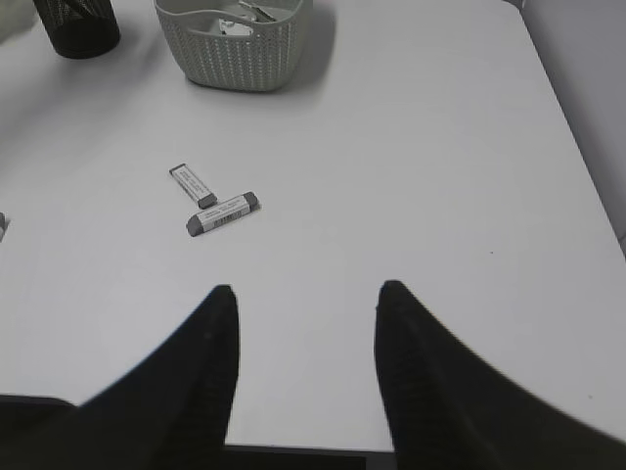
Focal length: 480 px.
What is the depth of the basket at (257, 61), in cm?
49.4
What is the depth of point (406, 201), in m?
0.440
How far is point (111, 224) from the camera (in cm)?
41.4
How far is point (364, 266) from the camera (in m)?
0.395
